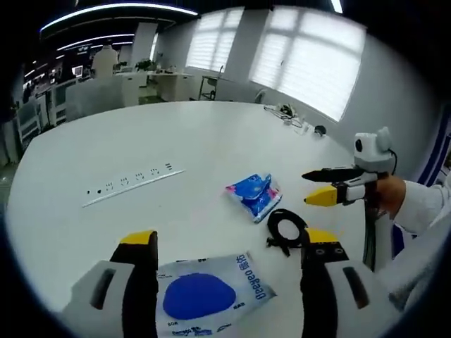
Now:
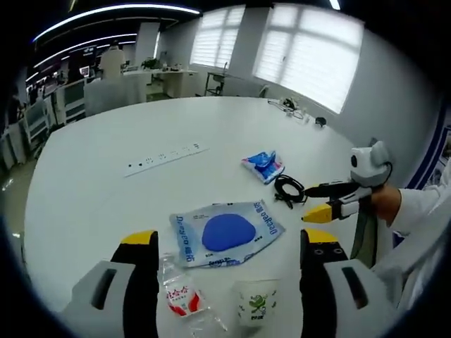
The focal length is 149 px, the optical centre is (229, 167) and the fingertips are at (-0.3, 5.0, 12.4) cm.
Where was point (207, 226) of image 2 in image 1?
[170, 289]
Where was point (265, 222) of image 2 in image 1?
[250, 284]
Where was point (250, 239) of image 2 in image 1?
[228, 305]
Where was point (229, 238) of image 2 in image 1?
[199, 304]
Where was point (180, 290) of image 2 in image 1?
out of view
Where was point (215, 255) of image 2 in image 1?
[180, 324]
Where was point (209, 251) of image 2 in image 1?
[173, 319]
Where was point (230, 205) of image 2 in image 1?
[201, 261]
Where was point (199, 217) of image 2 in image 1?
[159, 277]
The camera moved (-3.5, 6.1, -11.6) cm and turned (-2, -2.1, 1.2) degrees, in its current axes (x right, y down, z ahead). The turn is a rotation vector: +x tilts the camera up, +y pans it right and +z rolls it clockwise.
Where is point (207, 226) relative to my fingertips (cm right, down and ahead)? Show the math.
In image 1: (170, 289)
Lens distortion: too large to triangulate
Depth by eye ≈ 27.3 cm
Right of the camera ≈ -4.4 cm
Down from the camera ≈ 11.4 cm
Offset = (right, down, depth) − fingertips = (-4.4, 11.4, 27.3) − (-0.3, 5.0, 12.4) = (-4.1, 6.4, 14.9) cm
Between the fingers? no
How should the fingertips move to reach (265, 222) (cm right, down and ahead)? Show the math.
In image 1: (250, 284)
Lens distortion: too large to triangulate
Depth by eye ≈ 30.9 cm
Right of the camera ≈ 7.9 cm
Down from the camera ≈ 12.2 cm
Offset = (right, down, depth) − fingertips = (7.9, 12.2, 30.9) − (-0.3, 5.0, 12.4) = (8.2, 7.2, 18.5) cm
Between the fingers? no
